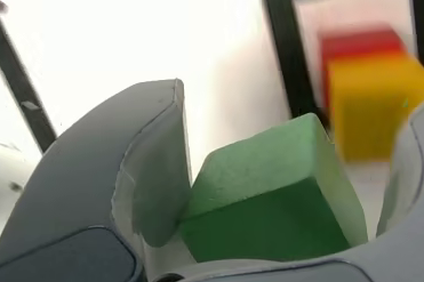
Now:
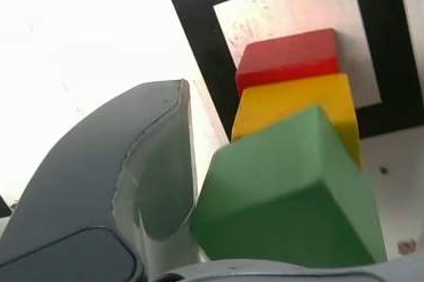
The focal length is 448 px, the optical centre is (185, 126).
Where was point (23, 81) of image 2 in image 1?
[114, 56]
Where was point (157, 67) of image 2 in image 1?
[237, 49]
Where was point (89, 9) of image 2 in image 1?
out of view
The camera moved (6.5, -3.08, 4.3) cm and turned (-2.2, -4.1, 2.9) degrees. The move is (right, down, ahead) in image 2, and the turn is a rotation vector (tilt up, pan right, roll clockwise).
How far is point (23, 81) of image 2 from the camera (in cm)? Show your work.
In image 1: (114, 56)
Lens distortion: small
Corrected for the turn = (114, 56) rotated by (2.2, 4.1, -2.9) degrees = (142, 42)
Disparity in x = 142 - 23 = 119 px
Pixels from centre = 142 - 185 = -43 px
Depth = (focal length · move right - pixels from centre · move ahead) / disparity = (448 · 6.5 - (-43) · 4.3) / 119 = (2912 - (-184.9)) / 119 = 3096.9 / 119 = 26.0 cm
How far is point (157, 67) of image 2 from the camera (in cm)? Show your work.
In image 1: (237, 49)
Lens distortion: small
Corrected for the turn = (237, 49) rotated by (2.2, 4.1, -2.9) degrees = (266, 27)
Disparity in x = 266 - 157 = 109 px
Pixels from centre = 266 - 185 = 81 px
Depth = (focal length · move right - pixels from centre · move ahead) / disparity = (448 · 6.5 - 81 · 4.3) / 109 = (2912 - 348.3) / 109 = 2563.7 / 109 = 23.5 cm
